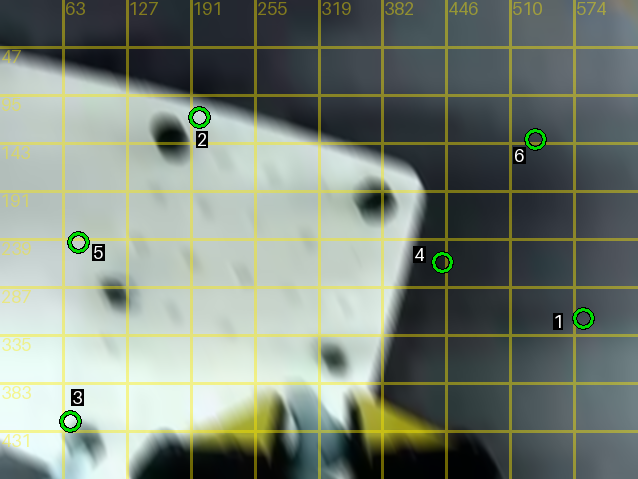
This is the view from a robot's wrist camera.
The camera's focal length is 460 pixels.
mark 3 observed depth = 14.8cm
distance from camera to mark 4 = 18.7cm
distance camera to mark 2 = 17.1cm
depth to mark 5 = 15.7cm
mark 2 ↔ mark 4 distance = 11.5cm
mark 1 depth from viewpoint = 19.6cm
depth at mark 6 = 20.4cm
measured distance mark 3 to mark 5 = 7.0cm
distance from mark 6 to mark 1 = 9.2cm
